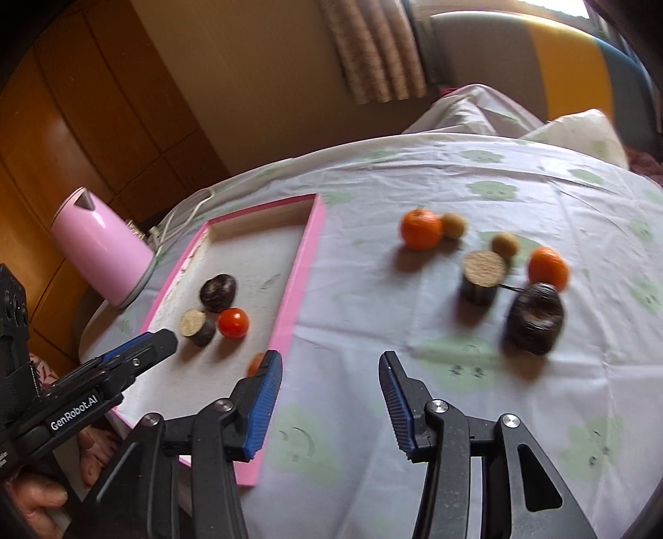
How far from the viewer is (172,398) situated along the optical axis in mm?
197

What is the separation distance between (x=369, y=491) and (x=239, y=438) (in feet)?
0.33

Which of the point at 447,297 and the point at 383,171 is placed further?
the point at 383,171

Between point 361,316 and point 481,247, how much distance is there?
127 mm

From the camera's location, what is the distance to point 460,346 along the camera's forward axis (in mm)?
155

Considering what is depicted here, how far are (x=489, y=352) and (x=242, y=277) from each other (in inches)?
9.82

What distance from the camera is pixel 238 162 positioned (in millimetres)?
1500

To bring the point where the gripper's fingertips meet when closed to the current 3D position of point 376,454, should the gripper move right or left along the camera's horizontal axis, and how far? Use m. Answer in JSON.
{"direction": "right", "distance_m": 0.027}

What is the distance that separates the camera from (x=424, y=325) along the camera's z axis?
0.17 m

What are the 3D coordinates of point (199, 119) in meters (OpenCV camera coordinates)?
(-0.856, -1.124, 1.243)

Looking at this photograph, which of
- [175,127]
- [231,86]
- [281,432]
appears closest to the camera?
[281,432]

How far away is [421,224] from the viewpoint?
201 millimetres

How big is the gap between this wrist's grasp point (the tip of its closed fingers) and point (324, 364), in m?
0.06

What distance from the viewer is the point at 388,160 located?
336 mm

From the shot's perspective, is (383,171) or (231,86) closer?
(383,171)

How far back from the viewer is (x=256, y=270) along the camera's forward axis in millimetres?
274

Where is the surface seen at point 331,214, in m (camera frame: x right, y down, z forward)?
(0.002, -0.092, 0.302)

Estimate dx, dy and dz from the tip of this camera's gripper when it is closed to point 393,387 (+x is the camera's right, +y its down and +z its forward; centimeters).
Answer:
(2.4, 0.2, -3.7)

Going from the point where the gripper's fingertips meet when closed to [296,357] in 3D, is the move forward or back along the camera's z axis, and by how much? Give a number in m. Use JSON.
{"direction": "forward", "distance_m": 0.063}

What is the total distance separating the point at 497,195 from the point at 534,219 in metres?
0.05

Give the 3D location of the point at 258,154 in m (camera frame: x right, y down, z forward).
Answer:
(-0.446, -0.850, 1.403)

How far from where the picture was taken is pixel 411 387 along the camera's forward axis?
8.9 cm

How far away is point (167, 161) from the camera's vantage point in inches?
43.93

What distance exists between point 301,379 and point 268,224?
21.7 centimetres

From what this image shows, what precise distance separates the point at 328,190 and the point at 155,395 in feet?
1.11

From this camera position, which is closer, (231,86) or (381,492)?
(381,492)

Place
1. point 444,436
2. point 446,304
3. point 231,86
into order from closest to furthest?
point 444,436 < point 446,304 < point 231,86
